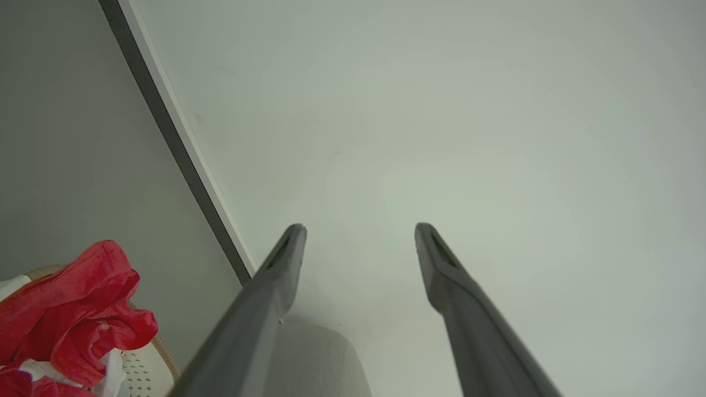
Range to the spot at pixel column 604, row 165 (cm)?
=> 53.2cm
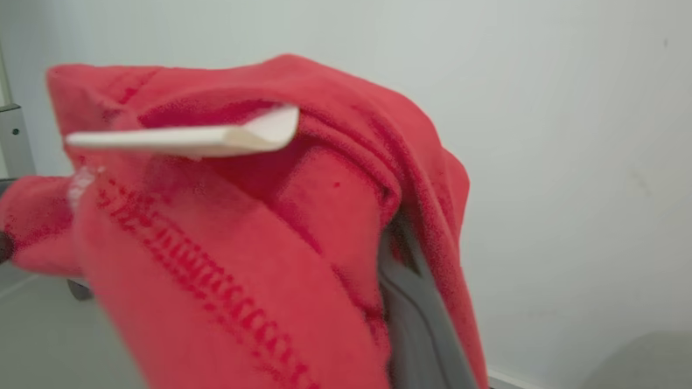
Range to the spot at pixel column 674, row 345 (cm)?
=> 51.8cm
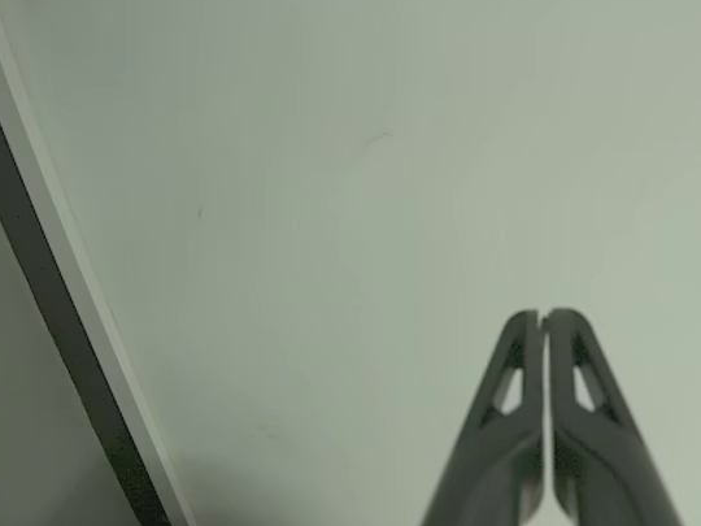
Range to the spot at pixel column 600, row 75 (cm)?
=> 49.9cm
